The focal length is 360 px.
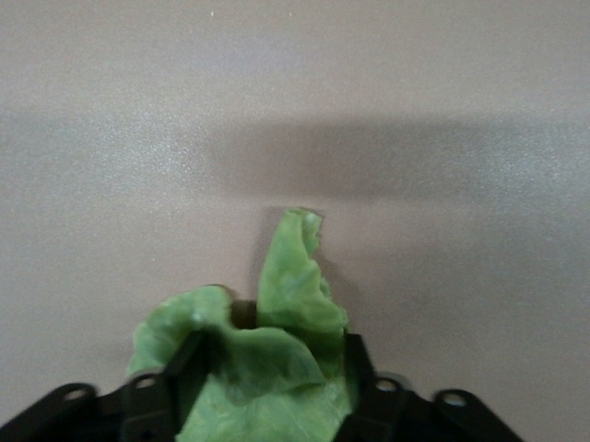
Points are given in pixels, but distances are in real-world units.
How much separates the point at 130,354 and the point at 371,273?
4.45 inches

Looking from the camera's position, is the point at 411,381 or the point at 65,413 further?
the point at 411,381

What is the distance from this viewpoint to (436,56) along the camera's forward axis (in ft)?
0.45

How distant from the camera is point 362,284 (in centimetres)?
15.3

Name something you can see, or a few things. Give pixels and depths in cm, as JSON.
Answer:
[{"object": "bunched leaf", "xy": [277, 322], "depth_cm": 14.0}]

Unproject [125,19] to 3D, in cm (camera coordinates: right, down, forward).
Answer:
(-6.5, -7.8, 13.4)

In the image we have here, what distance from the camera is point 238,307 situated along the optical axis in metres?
0.15

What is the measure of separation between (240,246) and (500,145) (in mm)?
113

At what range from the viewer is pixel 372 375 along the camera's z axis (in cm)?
12.1

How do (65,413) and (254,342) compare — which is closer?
(65,413)

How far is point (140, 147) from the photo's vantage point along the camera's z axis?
14.2cm

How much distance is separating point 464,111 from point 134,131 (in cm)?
13.1

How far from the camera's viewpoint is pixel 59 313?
155 millimetres

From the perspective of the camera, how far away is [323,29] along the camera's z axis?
0.441 ft

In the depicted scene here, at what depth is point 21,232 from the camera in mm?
148

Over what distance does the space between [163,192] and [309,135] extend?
0.06m

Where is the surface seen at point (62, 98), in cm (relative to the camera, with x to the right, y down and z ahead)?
(-9.2, -5.0, 13.9)

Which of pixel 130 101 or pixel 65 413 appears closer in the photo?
pixel 65 413
